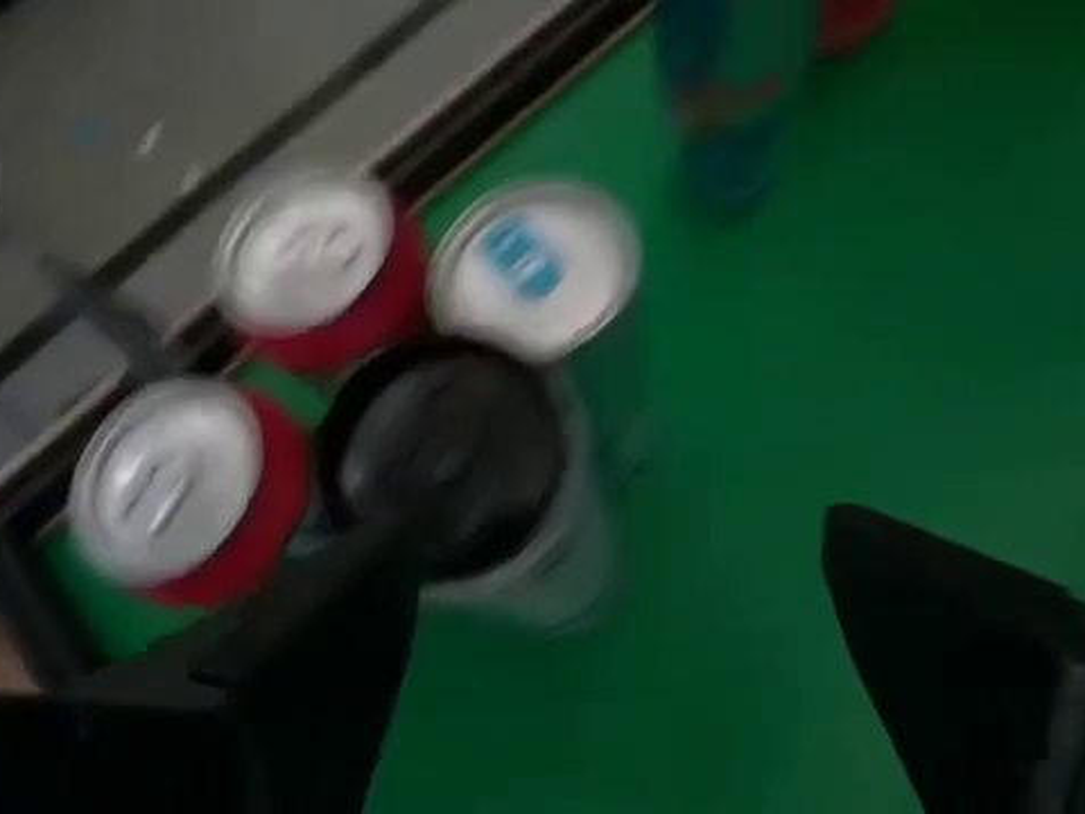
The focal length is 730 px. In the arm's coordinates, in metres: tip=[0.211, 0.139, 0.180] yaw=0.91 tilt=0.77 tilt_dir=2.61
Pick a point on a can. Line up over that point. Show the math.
Can: pixel (322, 267)
Where the gripper would land: (639, 658)
Error right in the image ≈ -0.085 m
Error up in the image ≈ 0.098 m
Image right, in the arm's axes = (cos(yaw), sin(yaw)) = (cos(0.91), sin(0.91)) = (0.614, 0.790)
Image up, in the arm's axes = (-sin(yaw), cos(yaw)) = (-0.790, 0.614)
Move = error right × image right + error up × image up = -0.085 × (0.614, 0.790) + 0.098 × (-0.790, 0.614) = (-0.130, -0.007) m
Target = tip + move = (0.211, 0.139) + (-0.130, -0.007) = (0.081, 0.132) m
Length of the move = √((-0.130)² + (-0.007)²) = 0.130 m
Lined up before moving (within 0.02 m)? 0.130 ≥ 0.02, so no
